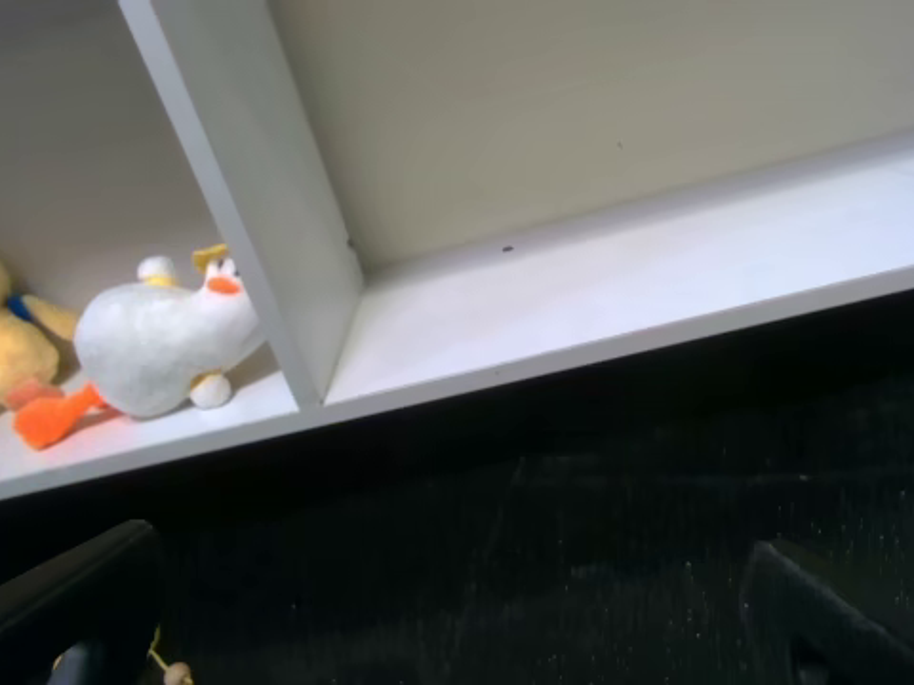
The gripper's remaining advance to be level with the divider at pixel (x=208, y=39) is 9.9in.
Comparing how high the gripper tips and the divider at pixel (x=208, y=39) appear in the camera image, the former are lower.
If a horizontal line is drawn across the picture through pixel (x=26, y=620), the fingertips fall above it.
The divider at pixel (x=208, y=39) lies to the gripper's left.
